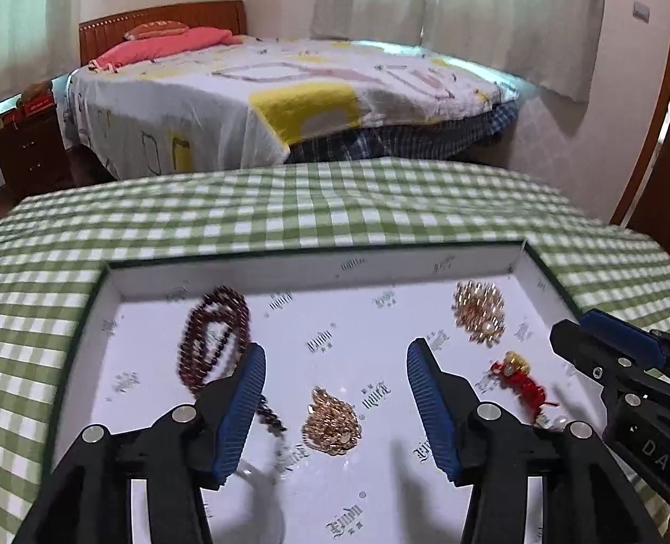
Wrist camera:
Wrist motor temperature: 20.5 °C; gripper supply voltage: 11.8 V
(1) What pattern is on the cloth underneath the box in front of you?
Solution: Green and white checks
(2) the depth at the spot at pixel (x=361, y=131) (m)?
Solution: 0.576m.
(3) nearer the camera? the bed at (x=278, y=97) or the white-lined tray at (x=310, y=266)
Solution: The white-lined tray.
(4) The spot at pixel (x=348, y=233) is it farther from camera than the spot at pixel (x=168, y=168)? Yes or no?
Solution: No.
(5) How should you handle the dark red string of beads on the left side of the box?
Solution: Lift gently, without pulling or snagging the strand
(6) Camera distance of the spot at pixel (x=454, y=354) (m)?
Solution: 0.202m.
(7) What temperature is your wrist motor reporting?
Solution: My wrist motor is reporting 20.5 °C.
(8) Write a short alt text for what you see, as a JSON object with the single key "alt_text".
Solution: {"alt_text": "A robot gripper above a shallow white-lined box holding small piles of beads and jewelry, with a bed in the background"}
